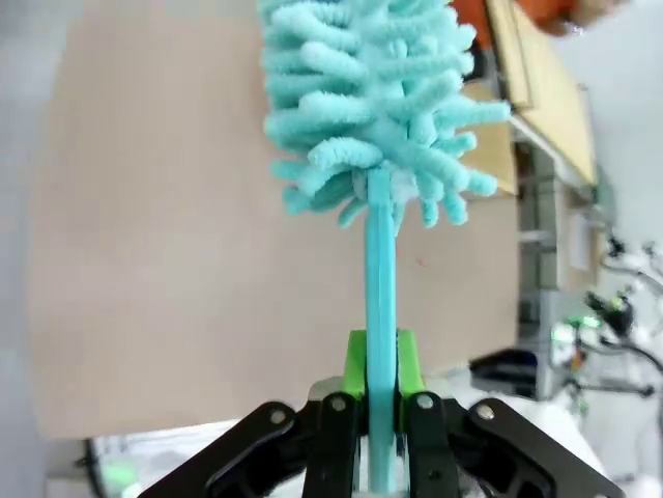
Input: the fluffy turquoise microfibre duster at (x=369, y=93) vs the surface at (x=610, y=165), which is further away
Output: surface at (x=610, y=165)
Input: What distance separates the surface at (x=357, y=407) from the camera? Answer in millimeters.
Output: 105
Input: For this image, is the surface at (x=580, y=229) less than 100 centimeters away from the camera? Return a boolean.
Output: false
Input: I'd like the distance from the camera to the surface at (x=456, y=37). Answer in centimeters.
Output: 12.1
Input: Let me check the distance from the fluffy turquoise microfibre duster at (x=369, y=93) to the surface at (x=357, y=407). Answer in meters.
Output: 0.100
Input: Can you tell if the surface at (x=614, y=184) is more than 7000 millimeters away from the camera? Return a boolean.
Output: false
